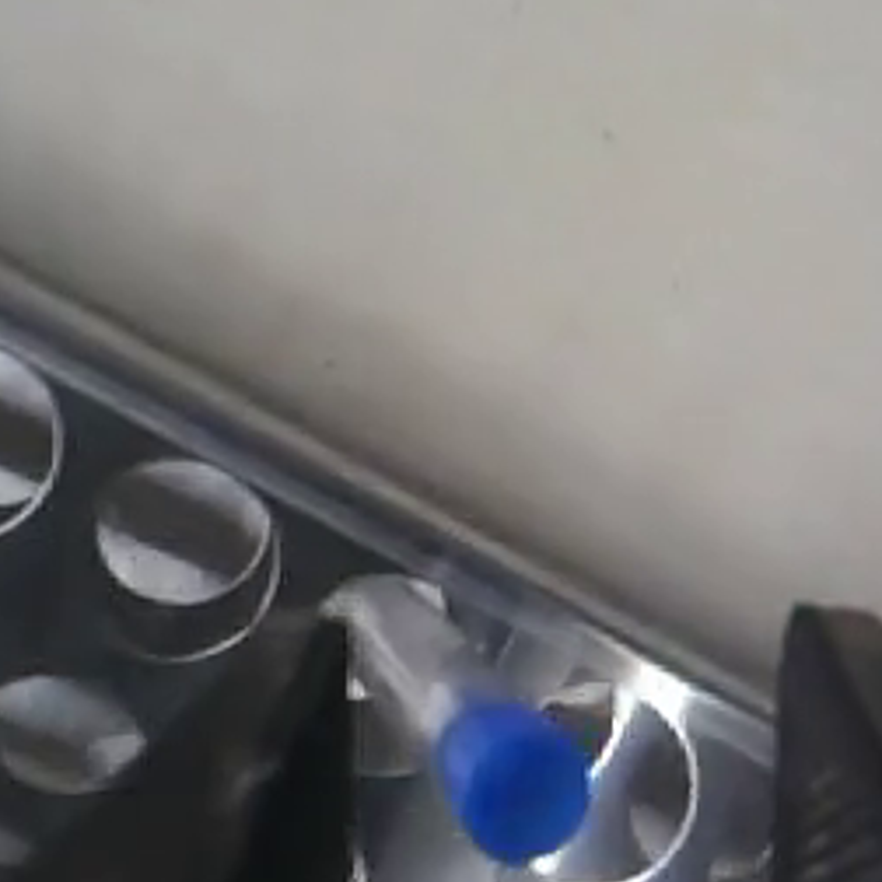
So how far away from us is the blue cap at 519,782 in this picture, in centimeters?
Somewhere near 15.0cm.
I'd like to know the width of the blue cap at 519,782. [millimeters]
About 15mm across.
